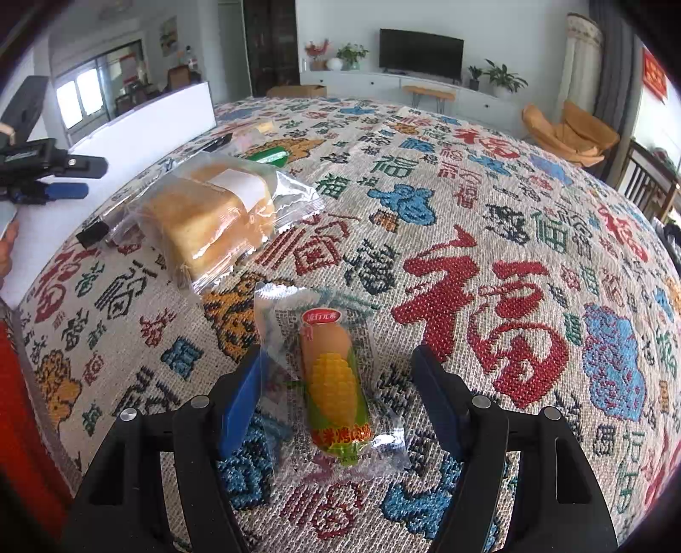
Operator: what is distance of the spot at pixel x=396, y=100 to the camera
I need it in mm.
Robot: 2143 mm
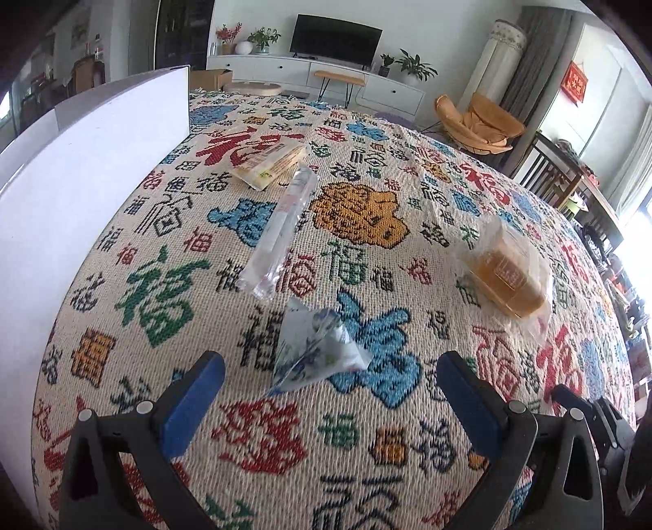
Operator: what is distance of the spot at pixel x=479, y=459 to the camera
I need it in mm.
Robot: 112 mm
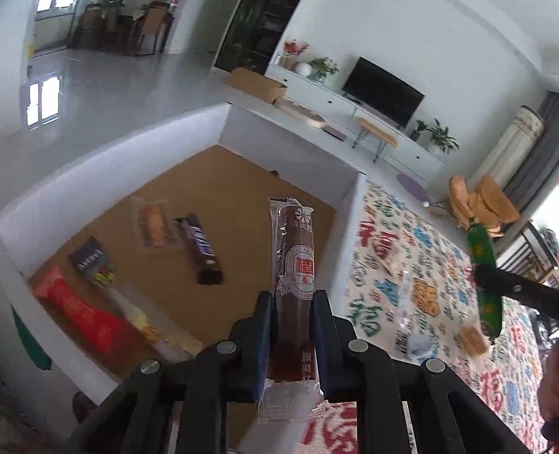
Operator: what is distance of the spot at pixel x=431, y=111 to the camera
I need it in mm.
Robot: 2280 mm
